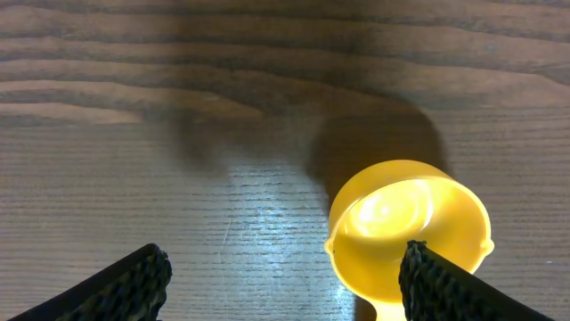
[request] Check if the spot at pixel (x=241, y=69) is closer to camera than the spot at pixel (x=31, y=274). Answer in JSON.
[reply] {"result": true}
[request] What is the depth value of the spot at pixel (x=258, y=216), in inches? A rough figure will do. Answer in JSON.
[reply] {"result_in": 6}
[request] In terms of depth, which comes first from the camera: the spot at pixel (x=476, y=77) or the spot at pixel (x=198, y=235)? Answer in JSON.
[reply] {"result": "spot at pixel (x=476, y=77)"}
[request] So how far away from us is the spot at pixel (x=216, y=227) in this picture, in inches? A rough figure will do. Answer in JSON.
[reply] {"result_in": 6}
[request] Estimate depth: the spot at pixel (x=448, y=133). (in inches) A rough figure will do. Answer in JSON.
[reply] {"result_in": 5}
